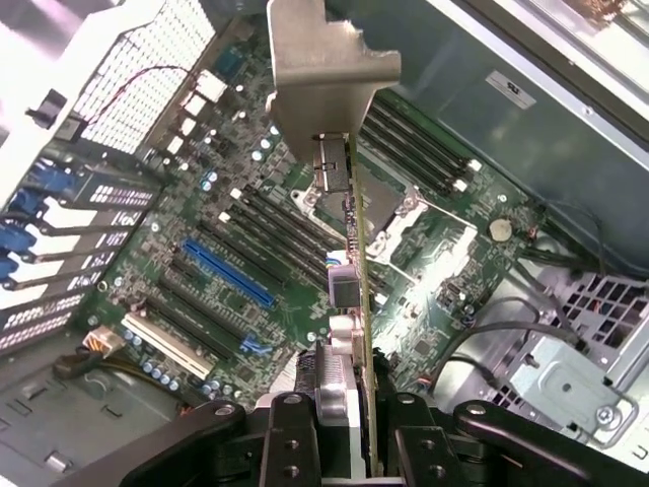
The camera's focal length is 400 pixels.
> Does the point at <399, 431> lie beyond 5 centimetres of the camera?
yep
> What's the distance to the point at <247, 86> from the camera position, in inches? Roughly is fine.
13 inches
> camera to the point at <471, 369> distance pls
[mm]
366 millimetres
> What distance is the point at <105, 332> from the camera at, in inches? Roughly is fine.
13 inches
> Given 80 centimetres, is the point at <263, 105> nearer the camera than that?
yep
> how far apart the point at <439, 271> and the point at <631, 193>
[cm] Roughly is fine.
13 centimetres
